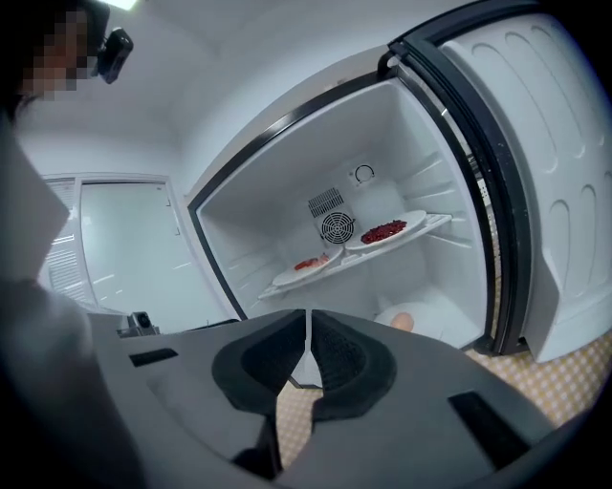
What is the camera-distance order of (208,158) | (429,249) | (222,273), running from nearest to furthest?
(222,273) → (429,249) → (208,158)

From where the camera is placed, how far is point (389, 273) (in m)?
0.350

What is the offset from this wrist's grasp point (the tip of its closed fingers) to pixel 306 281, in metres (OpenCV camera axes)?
(0.004, 0.012, 0.125)

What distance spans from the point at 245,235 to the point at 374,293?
14.53 inches

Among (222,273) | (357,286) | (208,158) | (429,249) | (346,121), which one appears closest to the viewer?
(346,121)

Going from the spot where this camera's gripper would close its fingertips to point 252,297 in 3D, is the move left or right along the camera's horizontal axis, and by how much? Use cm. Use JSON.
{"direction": "left", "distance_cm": 9.9}

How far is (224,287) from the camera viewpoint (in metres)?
0.238

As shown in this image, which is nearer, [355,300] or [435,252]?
[435,252]

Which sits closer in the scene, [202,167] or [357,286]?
[357,286]

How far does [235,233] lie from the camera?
28.8 cm

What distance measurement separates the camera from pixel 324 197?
14.32 inches

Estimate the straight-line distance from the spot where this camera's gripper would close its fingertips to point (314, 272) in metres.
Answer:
0.119

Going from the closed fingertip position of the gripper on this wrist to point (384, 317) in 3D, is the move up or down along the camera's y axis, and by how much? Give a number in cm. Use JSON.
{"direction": "down", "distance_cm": 12.7}

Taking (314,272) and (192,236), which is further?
(192,236)

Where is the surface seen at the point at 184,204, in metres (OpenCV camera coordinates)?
(-1.375, -0.408, 1.287)

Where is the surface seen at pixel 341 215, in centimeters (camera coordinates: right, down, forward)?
(8.5, -6.6, 35.3)

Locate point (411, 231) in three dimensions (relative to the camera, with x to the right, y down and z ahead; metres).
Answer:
(0.144, -0.014, 0.176)

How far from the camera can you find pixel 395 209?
12.47 inches

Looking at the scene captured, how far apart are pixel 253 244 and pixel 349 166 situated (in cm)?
30.1

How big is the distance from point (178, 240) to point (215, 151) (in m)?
0.943

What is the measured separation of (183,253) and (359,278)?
1.542m

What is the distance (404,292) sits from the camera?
340mm

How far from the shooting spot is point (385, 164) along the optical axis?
0.291m

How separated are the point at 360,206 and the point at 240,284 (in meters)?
0.319

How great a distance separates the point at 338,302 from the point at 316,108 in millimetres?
441

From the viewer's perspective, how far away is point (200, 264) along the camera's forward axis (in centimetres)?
123.8

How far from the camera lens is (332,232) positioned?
0.365 m
